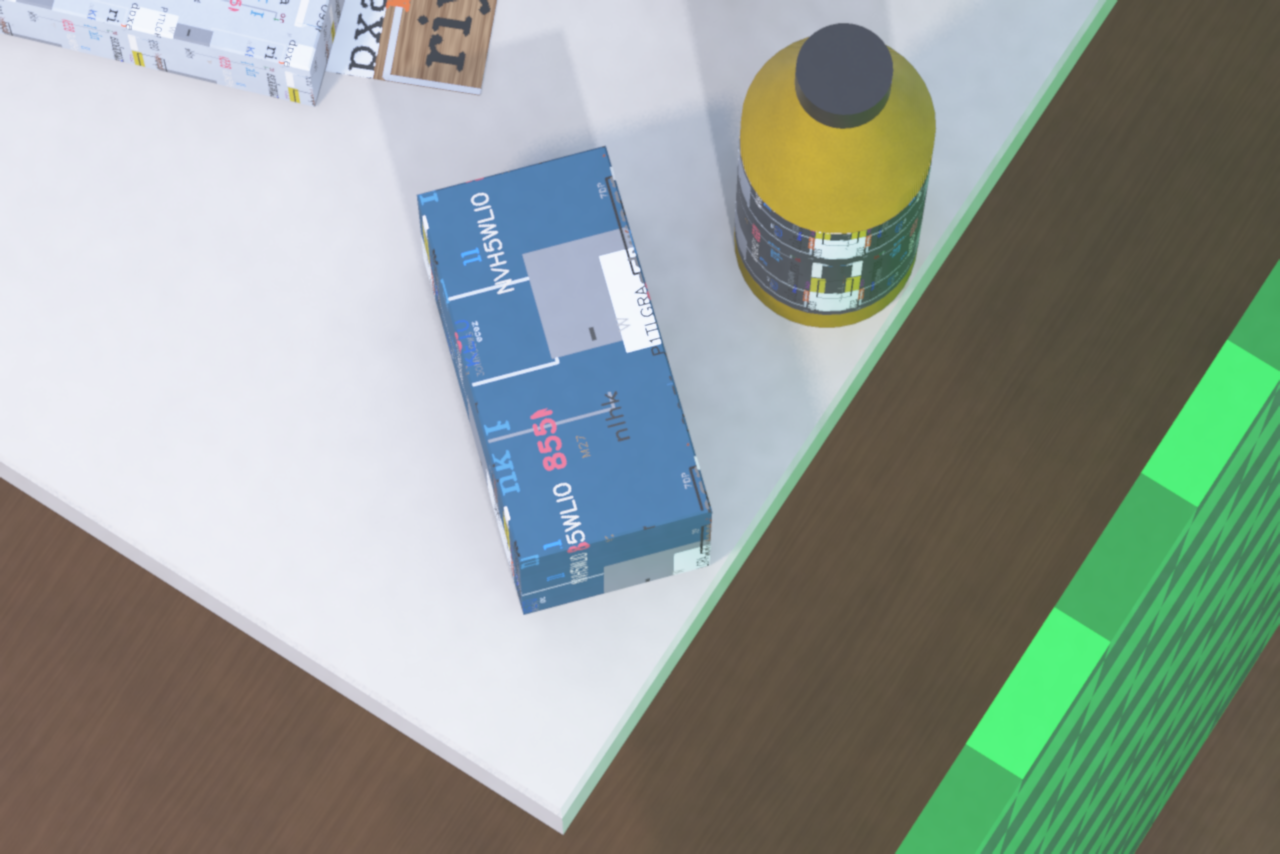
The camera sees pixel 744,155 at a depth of 1.78 m.
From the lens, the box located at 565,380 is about 1.80 m away.
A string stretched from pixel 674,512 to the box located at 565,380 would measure 0.06 m.
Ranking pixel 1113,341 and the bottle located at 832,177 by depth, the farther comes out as pixel 1113,341.
